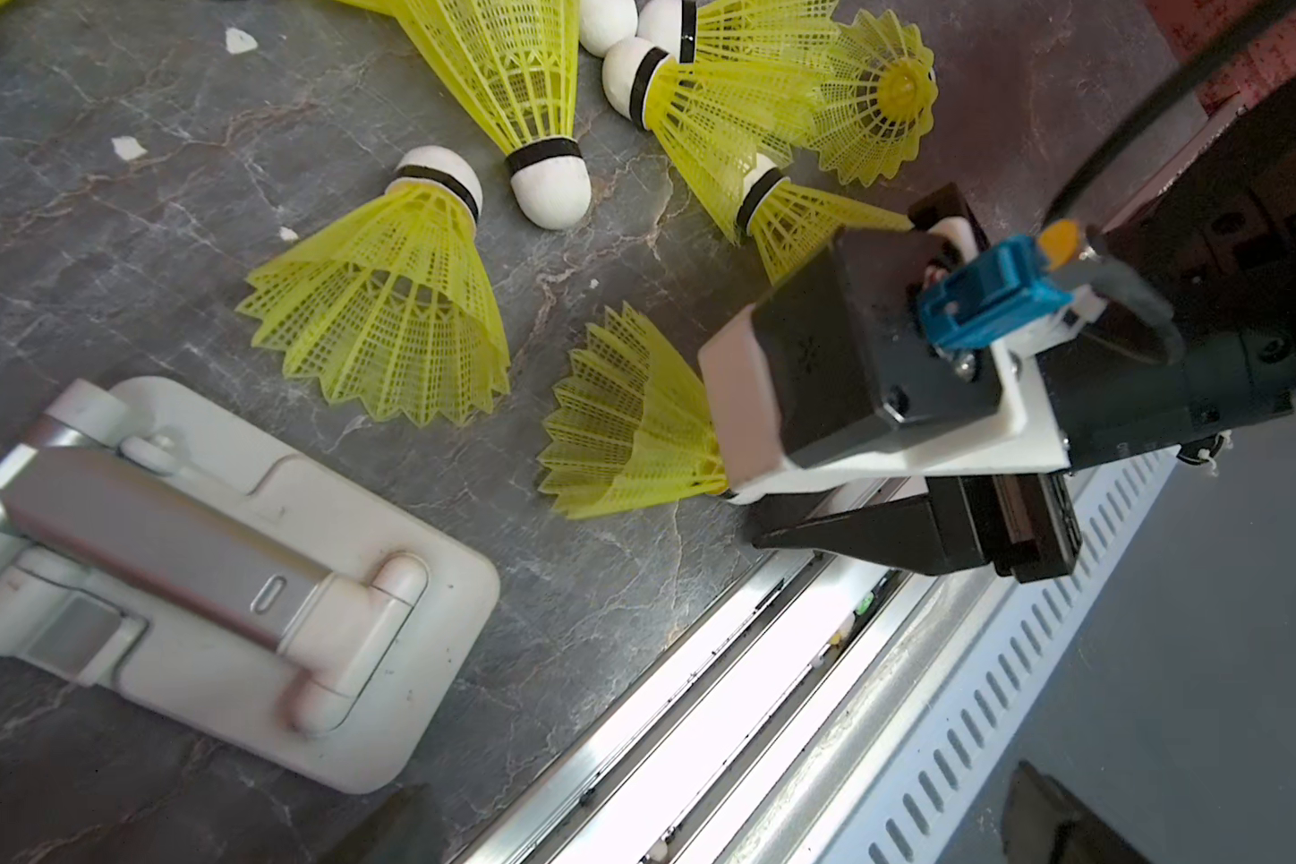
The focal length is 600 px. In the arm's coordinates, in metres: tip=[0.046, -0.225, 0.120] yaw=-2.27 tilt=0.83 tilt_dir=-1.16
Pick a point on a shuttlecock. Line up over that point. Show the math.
Shuttlecock: at (377, 310)
Spot straight below the gripper: (572, 721)
Offset right in the image ≈ -0.069 m
Offset up in the image ≈ 0.116 m
Image right, in the arm's axes = (cos(yaw), sin(yaw)) = (cos(-2.27), sin(-2.27)) = (-0.644, -0.765)
Image up, in the arm's axes = (-sin(yaw), cos(yaw)) = (0.765, -0.644)
Move = offset right × image right + offset up × image up = -0.069 × (-0.644, -0.765) + 0.116 × (0.765, -0.644) = (0.133, -0.022) m
New position = tip + move = (0.046, -0.225) + (0.133, -0.022) = (0.179, -0.247) m
Length of the move = √(0.133² + (-0.022)²) = 0.135 m
Lined up to begin with (within 0.02 m)? 0.135 ≥ 0.02, so no
